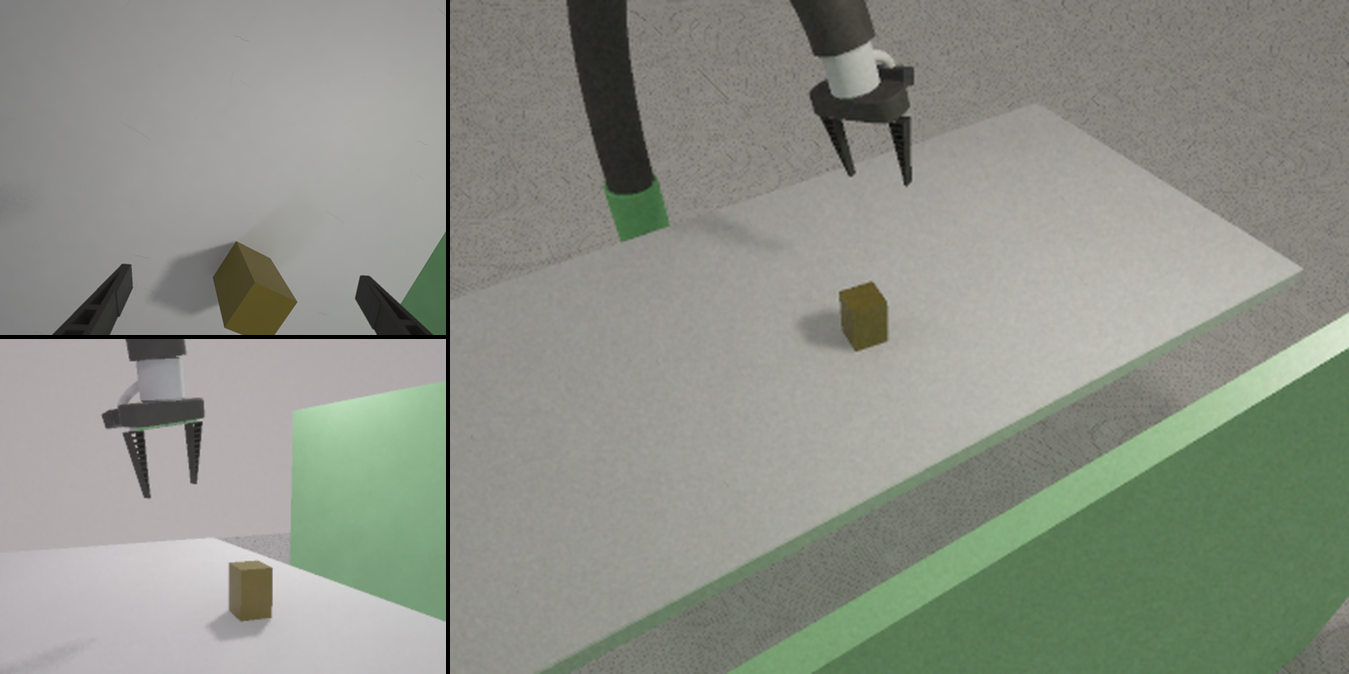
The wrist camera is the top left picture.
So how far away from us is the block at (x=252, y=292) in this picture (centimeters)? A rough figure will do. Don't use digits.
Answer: Twenty-three centimetres.
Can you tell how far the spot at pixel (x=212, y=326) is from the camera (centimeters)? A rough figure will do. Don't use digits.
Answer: Thirty-two centimetres.
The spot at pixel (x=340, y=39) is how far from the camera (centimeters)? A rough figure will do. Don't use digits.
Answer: Twenty-seven centimetres.
